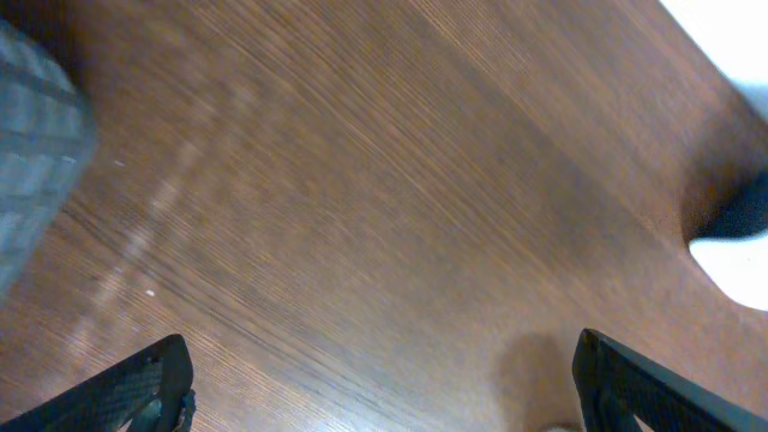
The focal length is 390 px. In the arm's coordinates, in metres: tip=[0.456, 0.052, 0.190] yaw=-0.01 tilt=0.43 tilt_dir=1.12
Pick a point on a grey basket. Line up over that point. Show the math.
Grey basket: pixel (46, 119)
Going straight down, the gripper lands at: (332, 242)
Gap right in the image ~ -0.138 m
Gap up in the image ~ 0.072 m
Image right, in the arm's axes = (cos(yaw), sin(yaw)) = (cos(-0.01), sin(-0.01)) = (1.000, -0.010)
Image up, in the arm's axes = (-sin(yaw), cos(yaw)) = (0.010, 1.000)
Move = gap right * image right + gap up * image up = -0.138 * (1.000, -0.010) + 0.072 * (0.010, 1.000) = (-0.137, 0.073) m
New position = tip + move = (0.456, 0.052) + (-0.137, 0.073) = (0.319, 0.125) m
Distance to move = sqrt((-0.137)**2 + 0.073**2) = 0.155 m
Already lined up (within 0.02 m)? 0.155 >= 0.02, so no
